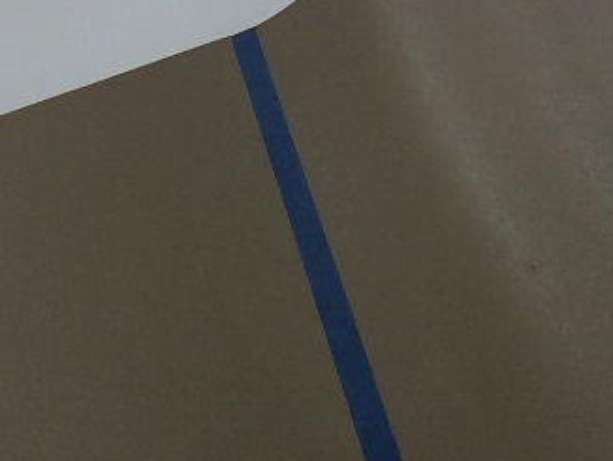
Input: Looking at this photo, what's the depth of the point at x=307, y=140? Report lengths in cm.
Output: ~30.8 cm
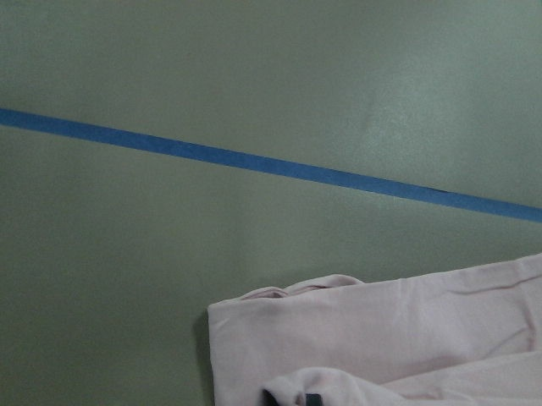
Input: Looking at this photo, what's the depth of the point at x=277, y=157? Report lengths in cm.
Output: ~23.8 cm
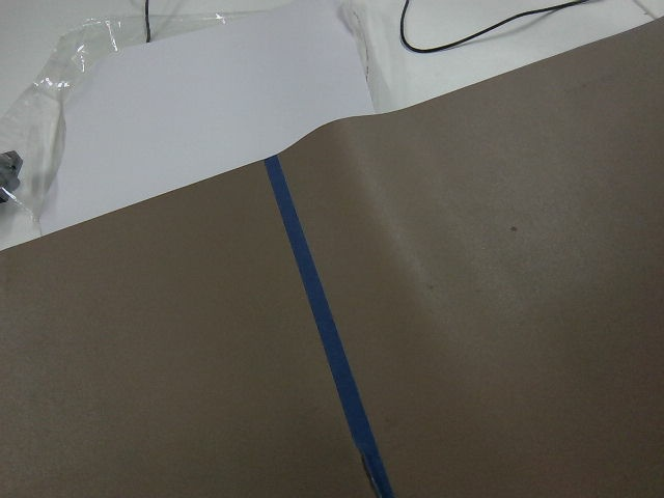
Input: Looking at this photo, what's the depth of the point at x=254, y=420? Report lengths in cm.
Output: ~25.2 cm
